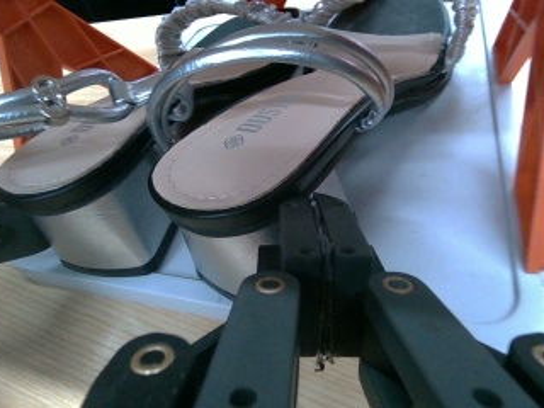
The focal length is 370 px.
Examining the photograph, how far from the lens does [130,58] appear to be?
256mm

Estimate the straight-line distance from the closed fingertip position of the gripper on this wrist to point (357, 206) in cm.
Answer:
5.1

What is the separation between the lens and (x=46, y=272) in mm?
176

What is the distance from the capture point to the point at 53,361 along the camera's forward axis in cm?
15.4

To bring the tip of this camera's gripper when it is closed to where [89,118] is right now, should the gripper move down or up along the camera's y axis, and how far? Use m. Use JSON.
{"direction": "up", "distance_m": 0.039}

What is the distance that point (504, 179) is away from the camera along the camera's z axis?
0.145 m

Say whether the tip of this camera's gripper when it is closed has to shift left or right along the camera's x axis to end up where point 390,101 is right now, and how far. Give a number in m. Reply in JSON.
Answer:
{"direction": "right", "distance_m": 0.022}

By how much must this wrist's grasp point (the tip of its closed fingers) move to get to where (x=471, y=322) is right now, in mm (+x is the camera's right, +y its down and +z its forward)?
(52, 31, 2)

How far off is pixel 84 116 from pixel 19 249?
6.5cm

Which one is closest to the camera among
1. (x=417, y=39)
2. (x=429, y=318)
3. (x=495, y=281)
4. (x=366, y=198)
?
(x=429, y=318)

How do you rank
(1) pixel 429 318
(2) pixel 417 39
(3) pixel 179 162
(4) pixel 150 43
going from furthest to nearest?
(4) pixel 150 43
(2) pixel 417 39
(3) pixel 179 162
(1) pixel 429 318

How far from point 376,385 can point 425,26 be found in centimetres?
20.1

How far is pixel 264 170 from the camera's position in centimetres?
9.2

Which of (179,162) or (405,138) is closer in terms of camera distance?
(179,162)

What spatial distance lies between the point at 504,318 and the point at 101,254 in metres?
0.147

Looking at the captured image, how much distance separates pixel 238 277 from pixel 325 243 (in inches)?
1.40

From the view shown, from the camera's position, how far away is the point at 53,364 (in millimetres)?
153

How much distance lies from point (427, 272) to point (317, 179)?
62 millimetres

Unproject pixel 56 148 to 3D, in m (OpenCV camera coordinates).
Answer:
(-0.082, -0.021, 0.142)

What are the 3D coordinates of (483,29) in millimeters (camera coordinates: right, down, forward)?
(129, -106, 220)

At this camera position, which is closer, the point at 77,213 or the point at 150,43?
the point at 77,213

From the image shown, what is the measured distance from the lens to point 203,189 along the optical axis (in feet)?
0.296

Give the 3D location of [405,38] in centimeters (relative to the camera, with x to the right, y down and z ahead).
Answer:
(7.3, -9.1, 19.9)

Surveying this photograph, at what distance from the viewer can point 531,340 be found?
5.5 cm

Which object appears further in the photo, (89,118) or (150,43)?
(150,43)

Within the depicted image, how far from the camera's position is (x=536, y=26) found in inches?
4.91

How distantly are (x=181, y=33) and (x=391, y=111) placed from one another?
166mm
